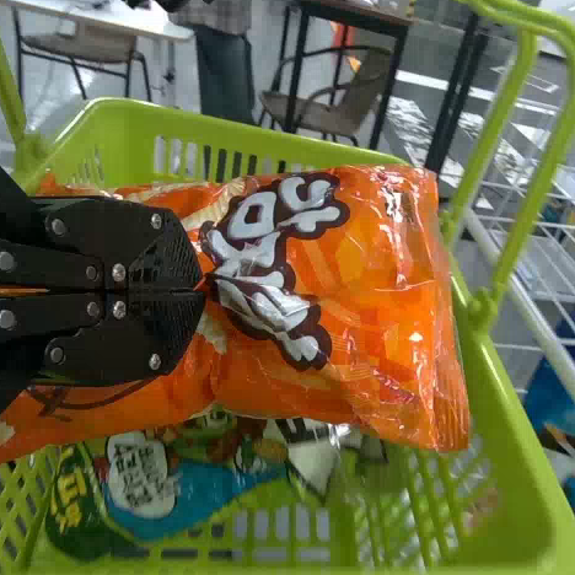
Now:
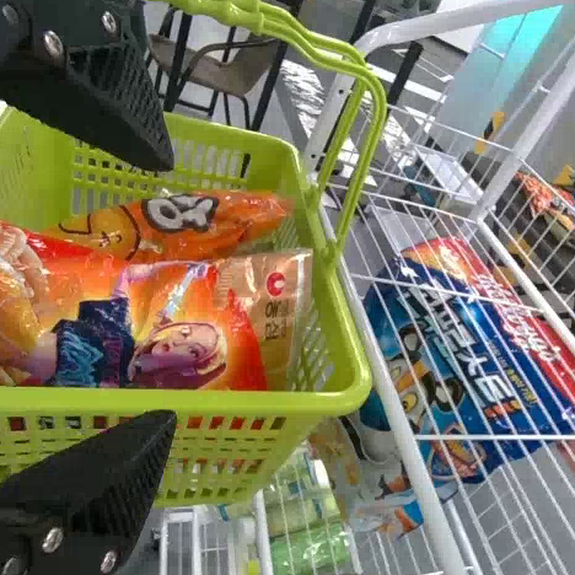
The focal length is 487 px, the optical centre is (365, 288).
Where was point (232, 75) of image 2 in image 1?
[340, 116]
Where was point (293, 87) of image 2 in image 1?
[396, 121]
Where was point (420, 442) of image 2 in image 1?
out of view
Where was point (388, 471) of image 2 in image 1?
out of view
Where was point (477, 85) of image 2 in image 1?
out of view
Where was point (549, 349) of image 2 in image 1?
out of view
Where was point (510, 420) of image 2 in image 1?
out of view
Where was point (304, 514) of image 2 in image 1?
out of view
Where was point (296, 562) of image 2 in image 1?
out of view
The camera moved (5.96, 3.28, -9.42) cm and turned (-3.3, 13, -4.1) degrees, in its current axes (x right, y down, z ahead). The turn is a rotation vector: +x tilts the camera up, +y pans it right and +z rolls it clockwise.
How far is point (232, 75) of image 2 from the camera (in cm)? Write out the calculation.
Same point in image 1: (340, 116)
Lens distortion: small
Corrected for the turn = (340, 116) rotated by (3.3, -13, 4.1) degrees = (239, 71)
Disparity in x = 239 - 232 = 7 px, too small to triangulate
Depth by eye: about 213.2 cm
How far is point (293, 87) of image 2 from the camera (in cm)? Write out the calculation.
Same point in image 1: (396, 121)
Lens distortion: small
Corrected for the turn = (396, 121) rotated by (3.3, -13, 4.1) degrees = (298, 86)
Disparity in x = 298 - 293 = 5 px, too small to triangulate
Depth by eye: about 392.9 cm
